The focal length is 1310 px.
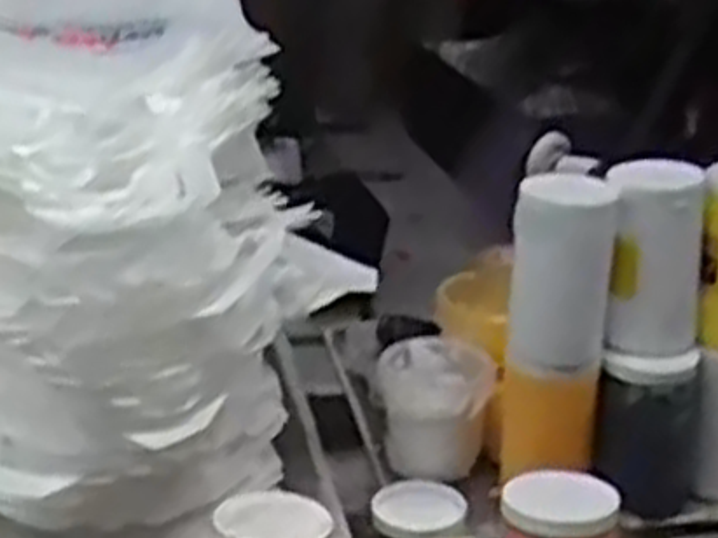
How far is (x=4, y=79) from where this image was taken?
4.177 feet

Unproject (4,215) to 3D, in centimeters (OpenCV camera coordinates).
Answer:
(-31.2, -4.7, 114.7)

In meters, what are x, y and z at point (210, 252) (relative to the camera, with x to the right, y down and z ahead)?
(-0.131, -0.015, 1.155)

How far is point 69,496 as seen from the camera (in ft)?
3.895

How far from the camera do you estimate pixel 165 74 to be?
1289 mm

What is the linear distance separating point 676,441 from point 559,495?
0.312 metres

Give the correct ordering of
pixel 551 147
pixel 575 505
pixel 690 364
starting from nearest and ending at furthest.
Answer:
pixel 575 505, pixel 690 364, pixel 551 147

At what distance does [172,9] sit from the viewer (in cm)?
146.4

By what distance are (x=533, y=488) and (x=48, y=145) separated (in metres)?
0.533

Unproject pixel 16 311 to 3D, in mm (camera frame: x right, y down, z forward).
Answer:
(-296, 37, 1131)

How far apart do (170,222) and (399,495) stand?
40.2cm

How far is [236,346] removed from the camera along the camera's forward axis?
1.141m

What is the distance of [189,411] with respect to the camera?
1134mm

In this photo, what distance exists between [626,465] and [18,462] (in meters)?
0.600

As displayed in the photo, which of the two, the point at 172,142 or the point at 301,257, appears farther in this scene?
the point at 301,257

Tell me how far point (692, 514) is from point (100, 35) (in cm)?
81.1

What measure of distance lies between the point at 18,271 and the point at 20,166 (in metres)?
0.099

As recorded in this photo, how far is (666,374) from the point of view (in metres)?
1.309

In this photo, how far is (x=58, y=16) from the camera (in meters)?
1.479

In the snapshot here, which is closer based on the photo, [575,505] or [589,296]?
[575,505]

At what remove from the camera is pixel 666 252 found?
1.257 meters

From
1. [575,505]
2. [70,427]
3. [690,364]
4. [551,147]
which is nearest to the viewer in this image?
[575,505]

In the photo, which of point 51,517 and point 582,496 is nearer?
point 582,496
